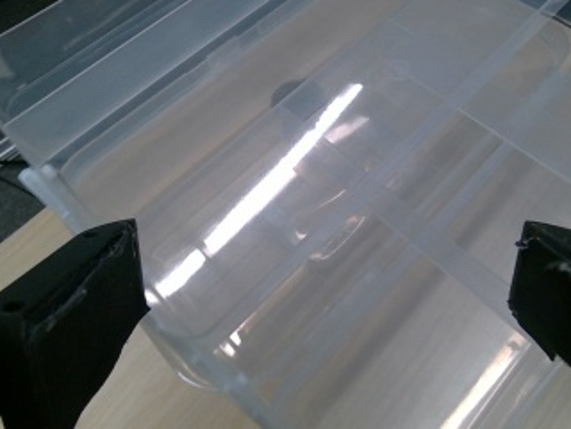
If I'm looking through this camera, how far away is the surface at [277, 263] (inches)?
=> 11.5 in
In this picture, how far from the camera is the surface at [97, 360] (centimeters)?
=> 7.4 cm
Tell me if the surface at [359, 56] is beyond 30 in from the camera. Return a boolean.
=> False
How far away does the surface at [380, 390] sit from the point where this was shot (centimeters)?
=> 25.8 cm
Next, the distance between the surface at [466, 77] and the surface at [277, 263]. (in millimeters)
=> 248 mm
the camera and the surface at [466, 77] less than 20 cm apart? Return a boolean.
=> False
